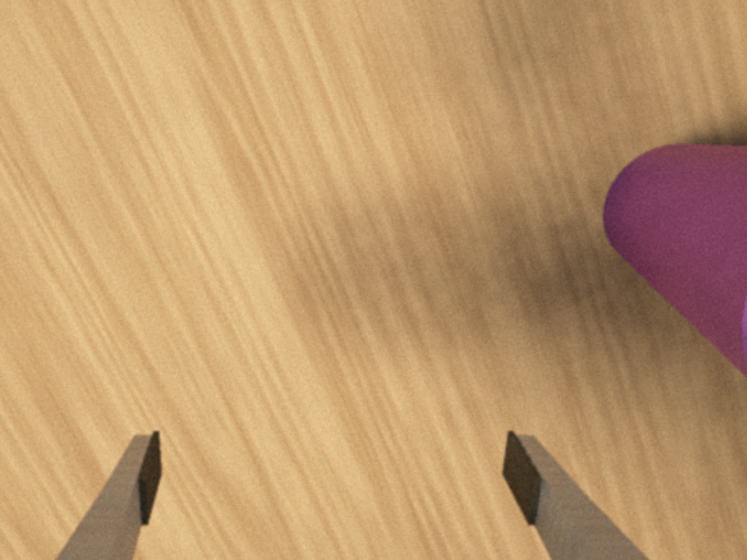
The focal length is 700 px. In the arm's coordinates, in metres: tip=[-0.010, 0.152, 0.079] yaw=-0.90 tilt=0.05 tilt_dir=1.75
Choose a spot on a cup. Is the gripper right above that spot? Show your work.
Cup: at (702, 241)
Spot straight below the gripper: (321, 245)
Offset right in the picture ≈ 0.098 m
Offset up in the picture ≈ 0.023 m
Picture right, in the arm's axes = (cos(yaw), sin(yaw)) = (cos(-0.90), sin(-0.90)) = (0.622, -0.783)
Picture up, in the arm's axes = (-sin(yaw), cos(yaw)) = (0.783, 0.622)
Move = offset right · picture right + offset up · picture up = 0.098 · (0.622, -0.783) + 0.023 · (0.783, 0.622) = (0.079, -0.062) m
Target = tip + move = (-0.010, 0.152) + (0.079, -0.062) = (0.069, 0.090) m
Distance to move = √(0.079² + (-0.062)²) = 0.100 m
Lined up (within 0.02 m)? 0.100 ≥ 0.02, so no
